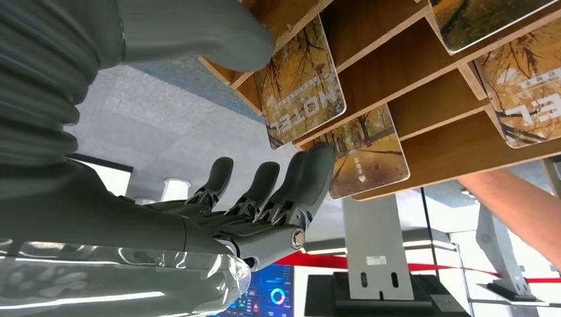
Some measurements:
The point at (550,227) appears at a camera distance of 28 centimeters.
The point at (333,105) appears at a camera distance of 10 centimeters.
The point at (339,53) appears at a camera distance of 11 centimeters.
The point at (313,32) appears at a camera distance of 11 centimeters.
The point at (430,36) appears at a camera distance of 10 centimeters.
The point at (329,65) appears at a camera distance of 11 centimeters.
